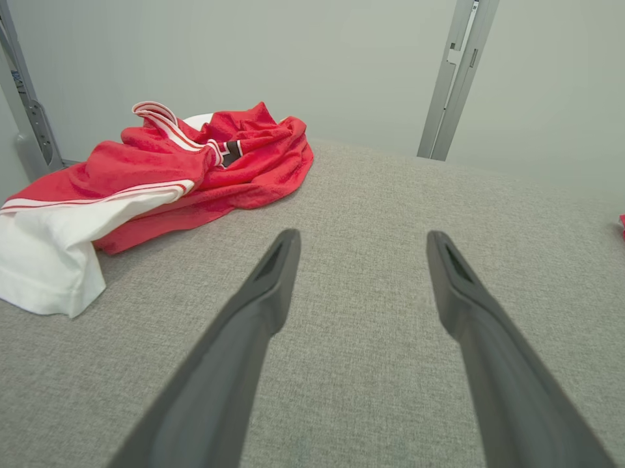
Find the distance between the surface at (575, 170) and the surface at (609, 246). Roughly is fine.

21 inches

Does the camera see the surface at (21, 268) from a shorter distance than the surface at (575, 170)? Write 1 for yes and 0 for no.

1

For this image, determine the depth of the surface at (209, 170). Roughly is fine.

12 inches

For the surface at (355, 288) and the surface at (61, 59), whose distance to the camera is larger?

The surface at (61, 59)

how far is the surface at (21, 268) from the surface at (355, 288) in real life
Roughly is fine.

9 inches

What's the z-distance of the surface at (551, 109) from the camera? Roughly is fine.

24 inches

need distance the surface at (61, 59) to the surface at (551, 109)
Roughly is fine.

45 inches

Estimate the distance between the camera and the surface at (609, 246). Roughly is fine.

11 inches

